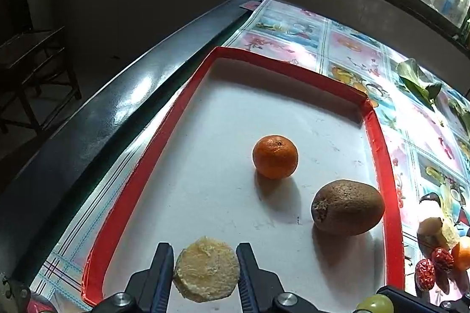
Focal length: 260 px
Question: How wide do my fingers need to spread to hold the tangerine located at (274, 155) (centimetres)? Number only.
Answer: 3.5

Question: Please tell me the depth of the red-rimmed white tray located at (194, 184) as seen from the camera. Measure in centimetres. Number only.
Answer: 19.9

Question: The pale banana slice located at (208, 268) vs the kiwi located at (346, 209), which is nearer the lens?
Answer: pale banana slice

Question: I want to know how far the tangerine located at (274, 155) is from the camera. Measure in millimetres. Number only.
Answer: 186

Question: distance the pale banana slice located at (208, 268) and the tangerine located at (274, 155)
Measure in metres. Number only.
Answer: 0.108

